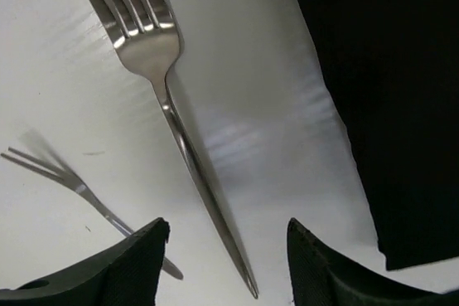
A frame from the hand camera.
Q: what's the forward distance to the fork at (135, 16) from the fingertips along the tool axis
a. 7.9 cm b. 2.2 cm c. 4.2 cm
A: c
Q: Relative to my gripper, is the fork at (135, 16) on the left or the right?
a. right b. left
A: b
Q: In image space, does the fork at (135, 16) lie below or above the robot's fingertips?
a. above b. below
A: a
